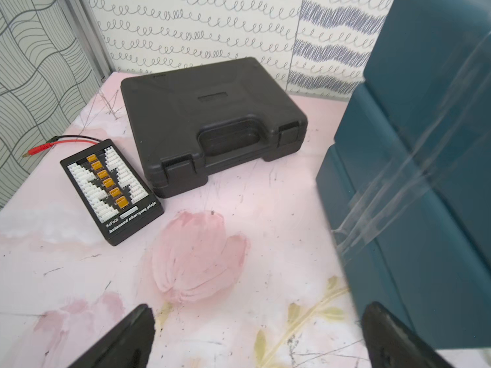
Determine the physical width of the black case at (214, 116). Use centimeters. Digits only.
22.0

Quick one: depth of the black case at (214, 116)? Use centimeters. Digits only.
29.9

